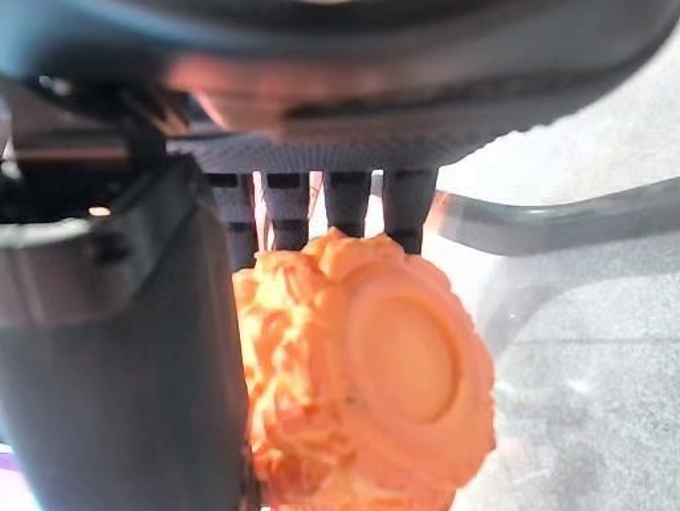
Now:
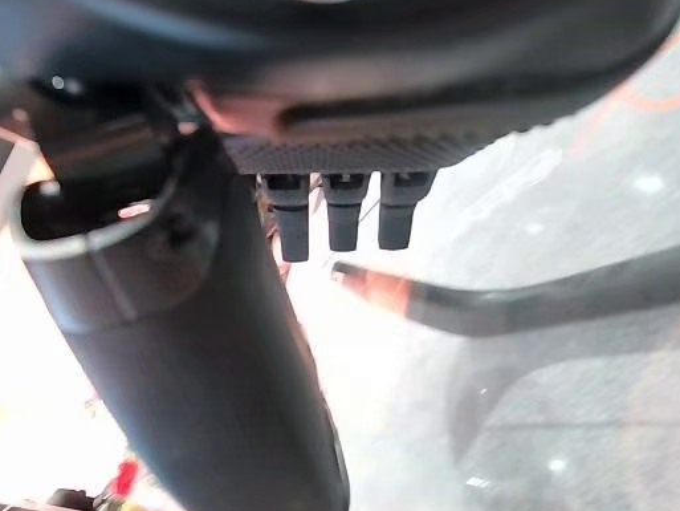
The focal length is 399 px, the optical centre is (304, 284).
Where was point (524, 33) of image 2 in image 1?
on the gripper
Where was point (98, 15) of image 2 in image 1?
on the gripper
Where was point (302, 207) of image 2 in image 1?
on the gripper
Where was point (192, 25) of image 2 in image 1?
on the gripper
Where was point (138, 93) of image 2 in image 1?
on the gripper
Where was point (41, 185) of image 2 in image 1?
on the gripper
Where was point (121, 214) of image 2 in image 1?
moved
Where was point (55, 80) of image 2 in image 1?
on the gripper
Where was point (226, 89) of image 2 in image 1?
on the gripper
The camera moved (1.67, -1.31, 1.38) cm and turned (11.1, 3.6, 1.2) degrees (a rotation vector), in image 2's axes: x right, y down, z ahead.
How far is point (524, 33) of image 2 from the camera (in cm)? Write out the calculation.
Same point in image 1: it moves with the camera, so can't triangulate
Depth by eye ~ 4.1 cm
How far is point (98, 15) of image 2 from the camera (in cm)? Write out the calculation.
Same point in image 1: it moves with the camera, so can't triangulate
Depth by eye ~ 3.6 cm
